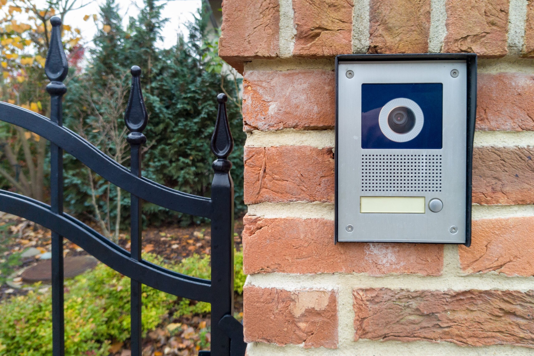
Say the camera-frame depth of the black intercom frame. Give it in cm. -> Roughly 44.4 centimeters from the viewpoint.
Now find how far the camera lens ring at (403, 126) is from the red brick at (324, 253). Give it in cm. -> Approximately 17.2 centimeters.
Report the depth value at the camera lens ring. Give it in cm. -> Close to 45.1 centimeters.
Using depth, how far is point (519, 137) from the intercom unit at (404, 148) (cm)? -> Somewhere around 14.1 centimeters.
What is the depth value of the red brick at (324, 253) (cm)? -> Around 47.7 centimeters.
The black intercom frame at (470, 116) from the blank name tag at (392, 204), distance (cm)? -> They're about 12.8 centimeters apart.
